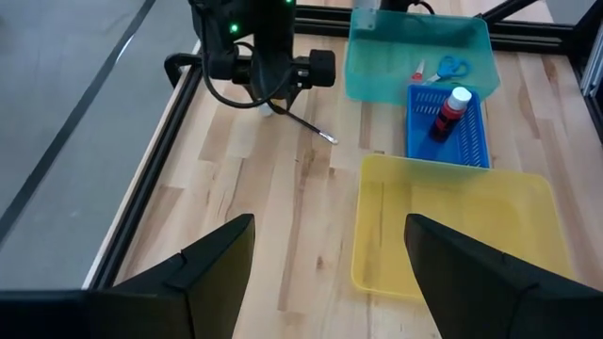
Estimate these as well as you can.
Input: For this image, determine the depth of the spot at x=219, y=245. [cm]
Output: 7.8 centimetres
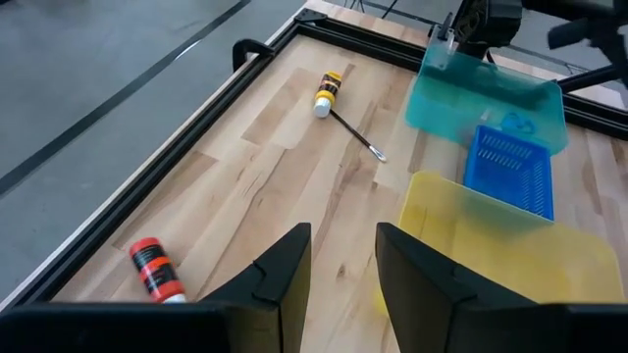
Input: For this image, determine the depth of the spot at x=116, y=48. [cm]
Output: 204.4 centimetres
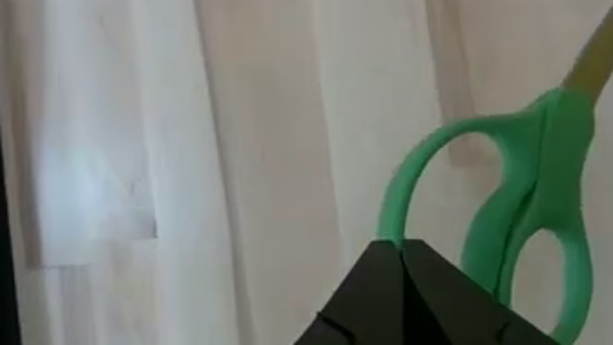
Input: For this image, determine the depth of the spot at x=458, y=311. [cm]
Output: 7.5 centimetres
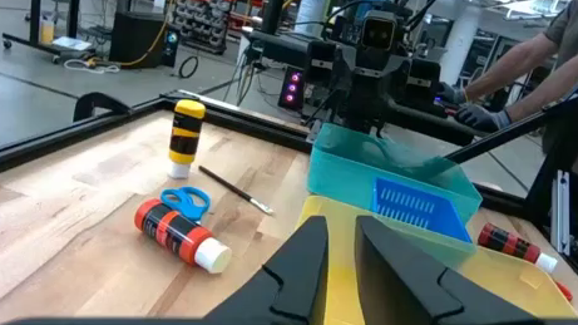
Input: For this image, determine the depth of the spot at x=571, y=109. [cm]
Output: 66.3 centimetres
